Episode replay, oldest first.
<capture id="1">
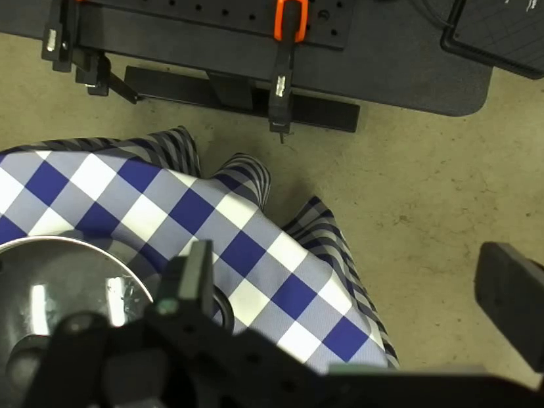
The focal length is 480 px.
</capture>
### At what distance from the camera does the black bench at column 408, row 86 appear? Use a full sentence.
The picture puts the black bench at column 408, row 86 at a depth of 0.466 m.

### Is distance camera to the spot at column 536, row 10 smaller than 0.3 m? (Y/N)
N

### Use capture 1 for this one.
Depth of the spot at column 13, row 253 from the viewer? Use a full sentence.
The camera sees the spot at column 13, row 253 at a depth of 0.522 m.

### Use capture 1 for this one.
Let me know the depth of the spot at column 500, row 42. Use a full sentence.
The depth of the spot at column 500, row 42 is 0.454 m.

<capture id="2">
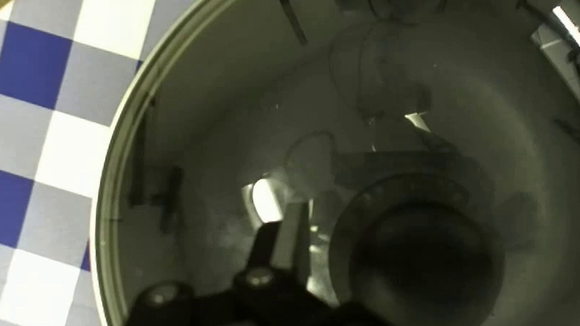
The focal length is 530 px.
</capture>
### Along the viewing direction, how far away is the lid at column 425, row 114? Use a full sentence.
The distance from the camera to the lid at column 425, row 114 comes out to 0.301 m.

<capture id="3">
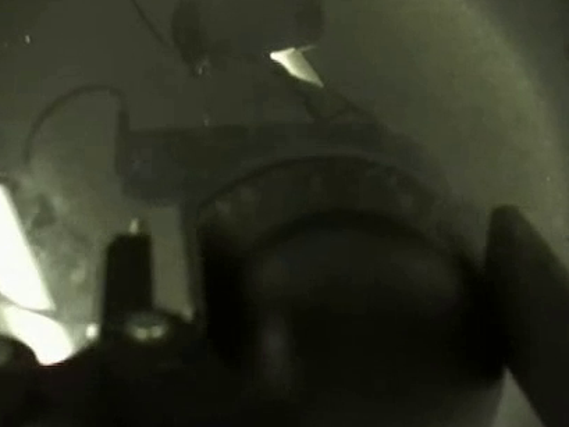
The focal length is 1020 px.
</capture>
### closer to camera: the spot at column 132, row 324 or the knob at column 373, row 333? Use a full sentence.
Looking at the spot at column 132, row 324 and the knob at column 373, row 333, what sits nearer the lens is the spot at column 132, row 324.

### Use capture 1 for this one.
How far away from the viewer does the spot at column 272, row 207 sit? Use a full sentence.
The scene depth at the spot at column 272, row 207 is 1.316 m.

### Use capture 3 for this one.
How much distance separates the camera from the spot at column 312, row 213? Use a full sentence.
The distance from the camera to the spot at column 312, row 213 is 0.160 m.

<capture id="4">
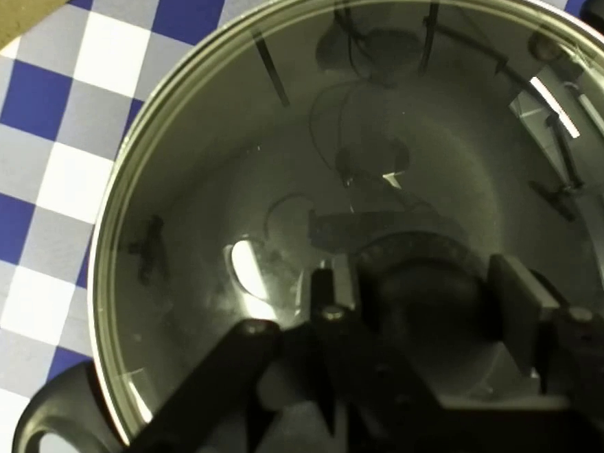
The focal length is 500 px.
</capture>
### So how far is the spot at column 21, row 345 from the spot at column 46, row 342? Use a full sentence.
The estimated distance from the spot at column 46, row 342 to the spot at column 21, row 345 is 0.018 m.

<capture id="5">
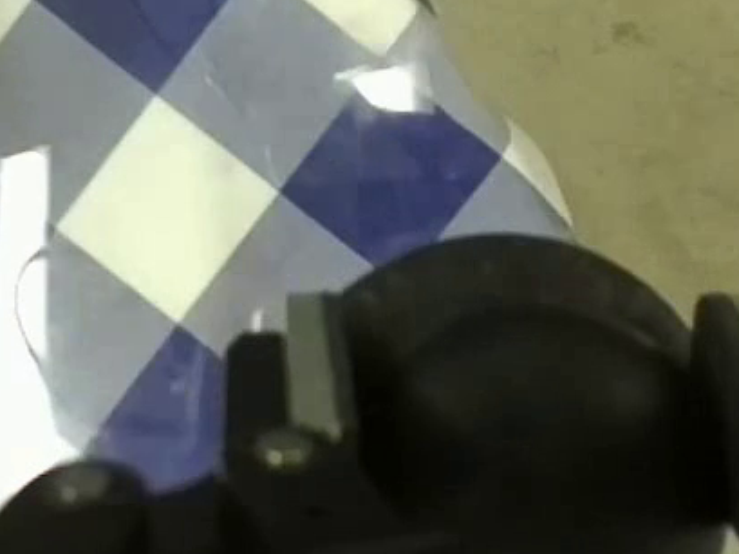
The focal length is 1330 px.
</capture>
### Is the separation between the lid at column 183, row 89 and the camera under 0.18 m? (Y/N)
N

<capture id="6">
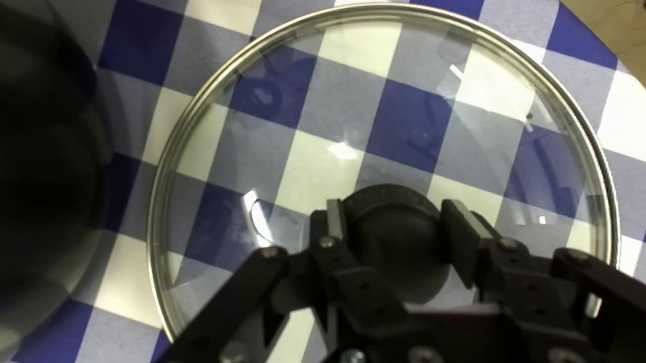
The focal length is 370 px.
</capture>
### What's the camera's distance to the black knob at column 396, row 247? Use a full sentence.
The estimated depth of the black knob at column 396, row 247 from the camera is 0.152 m.

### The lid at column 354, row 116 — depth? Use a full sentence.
In camera coordinates, the lid at column 354, row 116 has a depth of 0.207 m.

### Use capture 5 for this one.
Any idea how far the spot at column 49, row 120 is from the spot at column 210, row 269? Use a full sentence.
Between the spot at column 49, row 120 and the spot at column 210, row 269, the distance is 0.057 m.

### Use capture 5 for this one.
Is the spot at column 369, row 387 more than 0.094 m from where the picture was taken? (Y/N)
Y

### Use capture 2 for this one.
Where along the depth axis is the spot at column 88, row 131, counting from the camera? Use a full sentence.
The distance between the lens and the spot at column 88, row 131 is 0.336 m.

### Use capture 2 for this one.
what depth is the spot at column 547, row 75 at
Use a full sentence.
The spot at column 547, row 75 appears at a camera distance of 0.268 m.

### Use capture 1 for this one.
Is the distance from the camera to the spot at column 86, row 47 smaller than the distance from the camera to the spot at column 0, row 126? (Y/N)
Y

